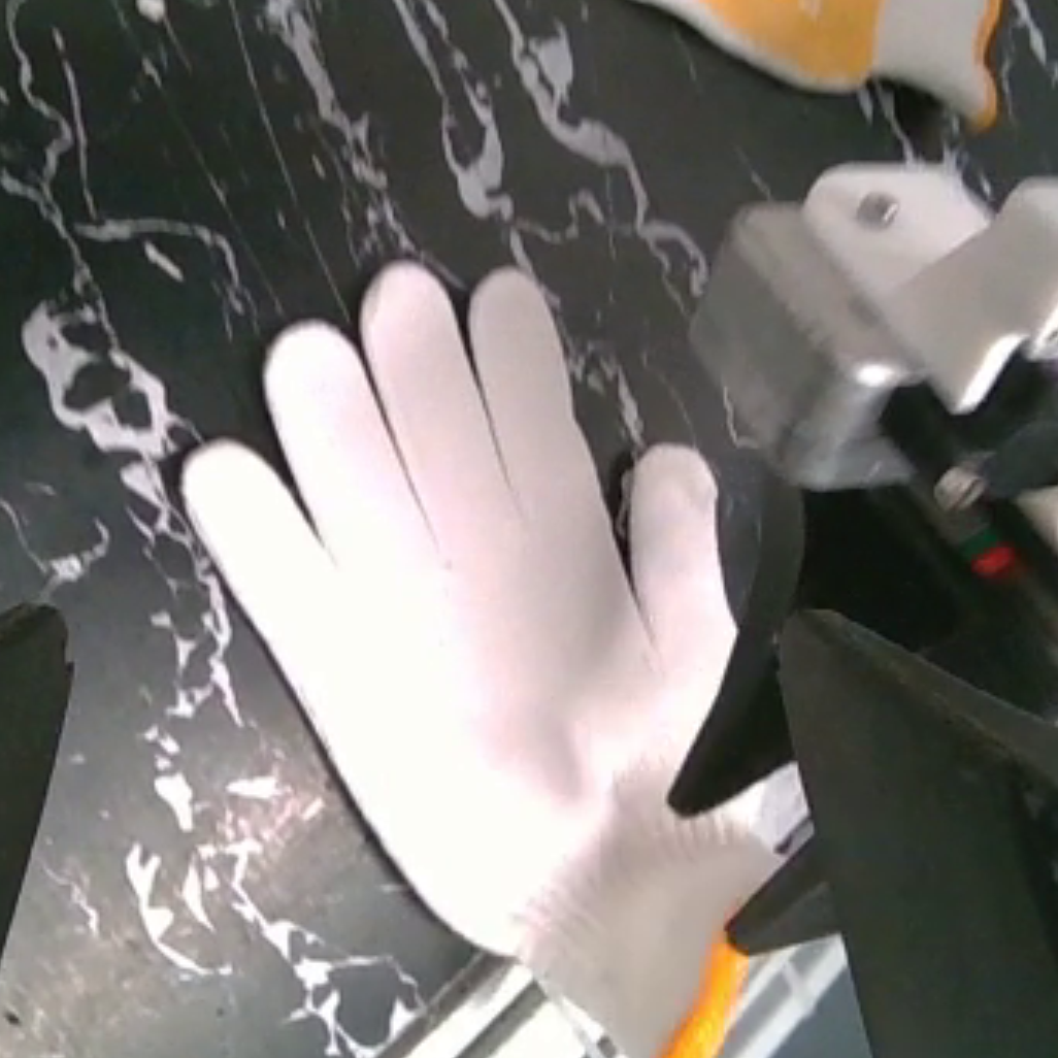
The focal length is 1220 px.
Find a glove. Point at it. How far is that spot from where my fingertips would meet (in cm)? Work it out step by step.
Where the fingertips would meet: pixel (421, 636), depth ~ 14.9 cm
Glove: pixel (502, 688), depth ~ 32.7 cm
Forward = object depth - fingertip depth = 32.7 - 14.9 = 17.8 cm
Right of the fingertips ~ 2.1 cm
Down from the fingertips ~ 3.6 cm
Distance = sqrt(forward**2 + right**2 + down**2) = sqrt(17.8**2 + 2.1**2 + 3.6**2) = 18.3 cm
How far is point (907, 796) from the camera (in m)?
0.110
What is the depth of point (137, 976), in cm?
28.1
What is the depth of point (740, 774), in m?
0.293
